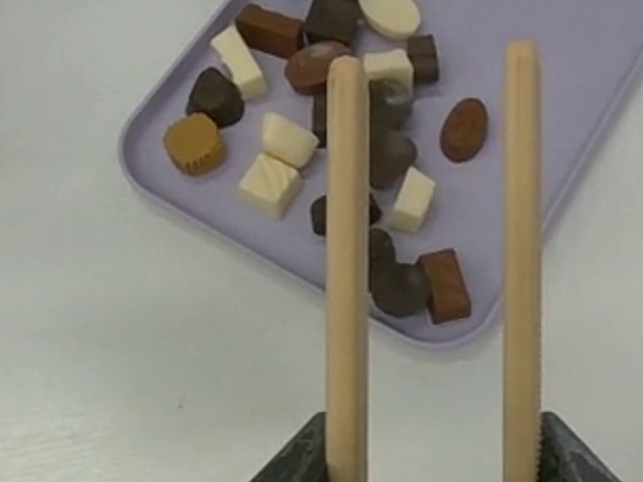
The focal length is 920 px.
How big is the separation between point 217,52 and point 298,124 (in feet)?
0.196

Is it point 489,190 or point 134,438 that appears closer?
point 134,438

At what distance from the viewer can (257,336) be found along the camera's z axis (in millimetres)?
467

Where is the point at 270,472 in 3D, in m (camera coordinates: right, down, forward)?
(-0.006, 0.029, 0.114)

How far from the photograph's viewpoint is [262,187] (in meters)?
0.485

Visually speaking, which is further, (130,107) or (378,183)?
(130,107)

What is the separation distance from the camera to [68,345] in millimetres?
472

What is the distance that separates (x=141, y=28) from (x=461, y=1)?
7.24 inches

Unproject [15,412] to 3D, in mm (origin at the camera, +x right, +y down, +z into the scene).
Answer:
(-145, 84, 458)

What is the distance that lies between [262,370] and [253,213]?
85 mm

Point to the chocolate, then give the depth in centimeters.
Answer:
(370,15), 52.6 centimeters

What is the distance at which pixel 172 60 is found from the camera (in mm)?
538

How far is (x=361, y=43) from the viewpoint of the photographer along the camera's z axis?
530 millimetres

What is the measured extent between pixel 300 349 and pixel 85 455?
11.3 cm

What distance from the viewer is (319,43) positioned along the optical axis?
52.3 cm

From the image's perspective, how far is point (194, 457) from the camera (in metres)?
0.444

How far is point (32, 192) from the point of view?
50.8 centimetres

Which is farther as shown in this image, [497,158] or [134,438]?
[497,158]
